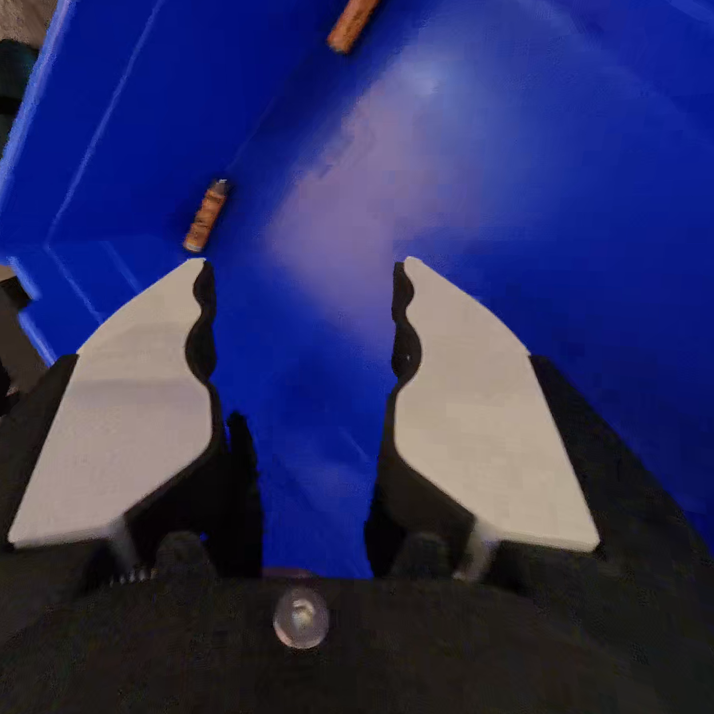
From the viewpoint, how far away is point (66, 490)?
6.4 cm

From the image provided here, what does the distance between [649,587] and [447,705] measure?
0.031m

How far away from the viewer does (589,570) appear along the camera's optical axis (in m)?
0.065

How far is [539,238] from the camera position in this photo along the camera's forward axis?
180 mm

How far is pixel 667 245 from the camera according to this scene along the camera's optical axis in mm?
166

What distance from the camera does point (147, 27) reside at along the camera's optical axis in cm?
13.0

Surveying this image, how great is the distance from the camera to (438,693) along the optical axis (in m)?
0.049

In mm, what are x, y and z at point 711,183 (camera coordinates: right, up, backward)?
(111, 58, -157)

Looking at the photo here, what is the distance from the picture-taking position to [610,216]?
169 millimetres

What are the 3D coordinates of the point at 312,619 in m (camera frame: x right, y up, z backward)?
(-0.006, -0.028, -0.055)

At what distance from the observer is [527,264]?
0.184m

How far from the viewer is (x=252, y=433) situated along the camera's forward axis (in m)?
0.200

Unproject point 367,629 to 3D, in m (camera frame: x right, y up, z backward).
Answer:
(0.000, -0.028, -0.053)

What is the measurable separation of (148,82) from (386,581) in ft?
0.561
